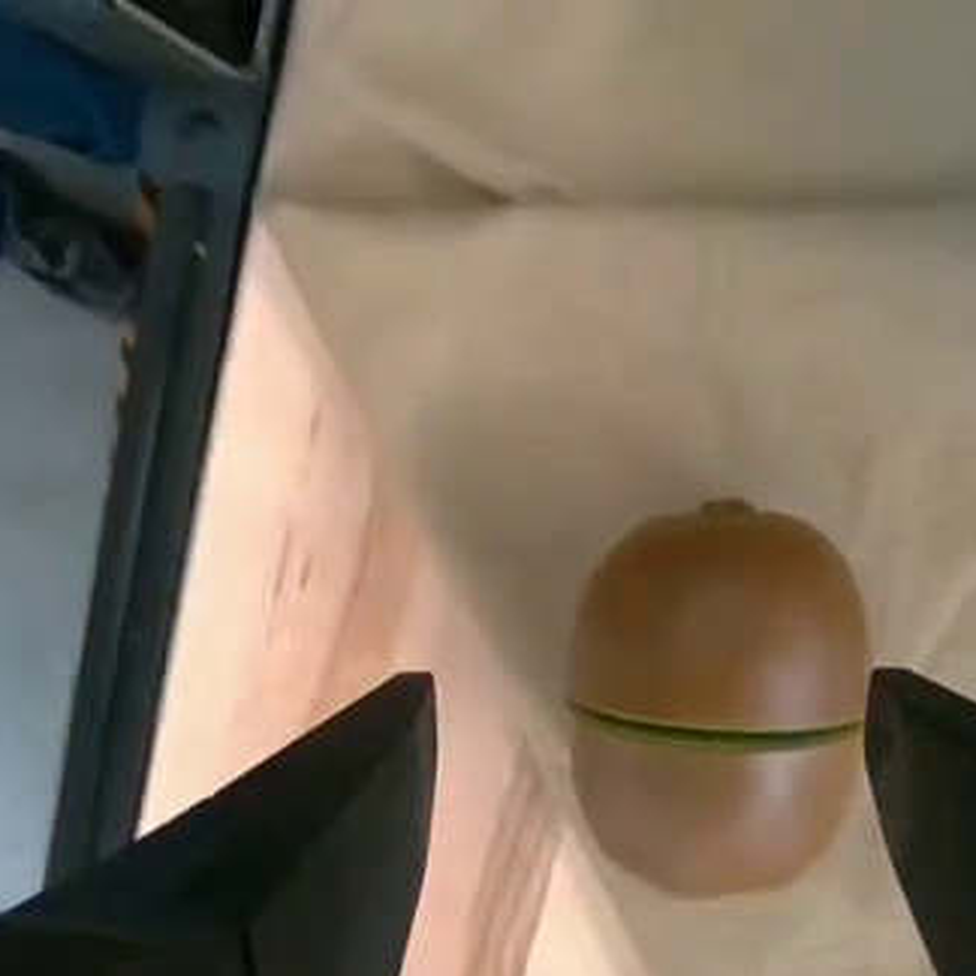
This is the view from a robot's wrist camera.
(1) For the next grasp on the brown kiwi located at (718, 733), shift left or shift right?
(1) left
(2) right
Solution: 2
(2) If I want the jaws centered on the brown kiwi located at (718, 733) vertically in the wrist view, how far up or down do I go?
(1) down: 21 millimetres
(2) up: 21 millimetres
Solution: 1
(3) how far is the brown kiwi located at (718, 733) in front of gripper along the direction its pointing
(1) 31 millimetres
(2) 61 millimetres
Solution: 1
